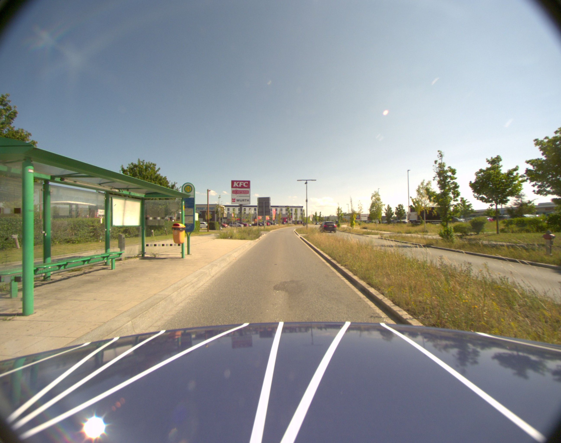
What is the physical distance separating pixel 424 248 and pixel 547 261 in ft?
17.0

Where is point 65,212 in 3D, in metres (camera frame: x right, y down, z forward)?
(-5.23, -0.28, 4.76)

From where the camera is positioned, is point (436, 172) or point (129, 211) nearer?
point (129, 211)

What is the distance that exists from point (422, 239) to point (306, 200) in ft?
45.8

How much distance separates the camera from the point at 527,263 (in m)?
7.45

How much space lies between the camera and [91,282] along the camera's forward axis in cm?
477

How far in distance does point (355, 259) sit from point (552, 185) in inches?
541

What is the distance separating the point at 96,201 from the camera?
18.2ft

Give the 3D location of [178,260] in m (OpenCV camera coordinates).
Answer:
(-4.07, 1.43, 7.77)

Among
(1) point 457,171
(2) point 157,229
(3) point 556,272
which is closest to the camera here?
(3) point 556,272

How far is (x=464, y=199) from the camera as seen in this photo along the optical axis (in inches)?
1697

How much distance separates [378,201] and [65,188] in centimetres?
4069

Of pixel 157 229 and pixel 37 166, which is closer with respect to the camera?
pixel 37 166

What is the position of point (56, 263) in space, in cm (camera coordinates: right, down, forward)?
(-761, 135, 665)

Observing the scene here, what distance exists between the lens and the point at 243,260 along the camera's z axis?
881cm

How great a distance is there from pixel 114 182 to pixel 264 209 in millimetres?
33312

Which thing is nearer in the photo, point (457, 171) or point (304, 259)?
point (304, 259)

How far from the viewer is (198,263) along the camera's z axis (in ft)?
23.8

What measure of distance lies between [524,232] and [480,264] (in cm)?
1568

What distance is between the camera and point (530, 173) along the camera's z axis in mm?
13128

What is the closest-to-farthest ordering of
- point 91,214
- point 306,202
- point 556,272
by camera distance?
1. point 91,214
2. point 556,272
3. point 306,202

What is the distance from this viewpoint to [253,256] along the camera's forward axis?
376 inches

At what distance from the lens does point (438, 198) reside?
12.7 metres
